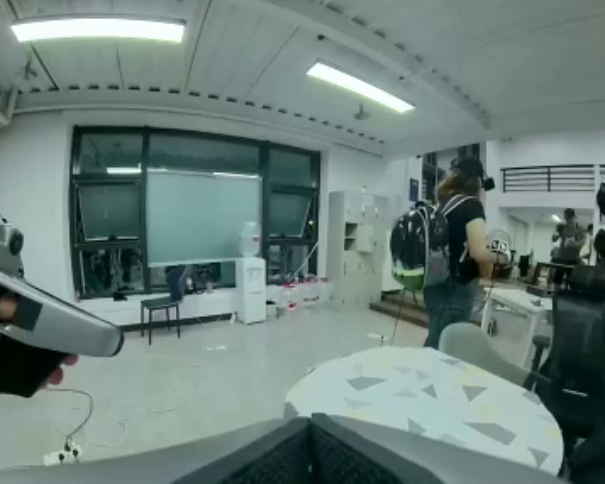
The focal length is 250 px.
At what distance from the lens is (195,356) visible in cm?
218.2

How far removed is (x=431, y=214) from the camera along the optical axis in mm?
1235

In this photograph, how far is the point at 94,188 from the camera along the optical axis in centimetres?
277.8

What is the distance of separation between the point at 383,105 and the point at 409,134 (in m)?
1.04

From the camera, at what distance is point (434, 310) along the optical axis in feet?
4.00

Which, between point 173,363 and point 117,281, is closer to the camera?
point 173,363

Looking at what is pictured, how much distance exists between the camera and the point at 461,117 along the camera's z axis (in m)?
3.09

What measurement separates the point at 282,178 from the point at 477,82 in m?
2.88

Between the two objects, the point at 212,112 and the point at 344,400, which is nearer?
the point at 344,400

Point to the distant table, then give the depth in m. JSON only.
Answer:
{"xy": [429, 408], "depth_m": 0.497}

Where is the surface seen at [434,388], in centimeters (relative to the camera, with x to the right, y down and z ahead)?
(37.2, 39.4, 58.3)

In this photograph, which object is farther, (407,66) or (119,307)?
(119,307)

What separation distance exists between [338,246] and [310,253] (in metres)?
0.63

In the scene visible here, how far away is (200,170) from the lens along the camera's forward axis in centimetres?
347.1

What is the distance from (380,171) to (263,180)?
2.15 meters

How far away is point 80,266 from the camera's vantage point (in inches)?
107.10

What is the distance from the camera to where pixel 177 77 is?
253.0cm

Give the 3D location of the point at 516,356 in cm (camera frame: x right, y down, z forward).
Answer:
(231.6, 112.8, 207.8)
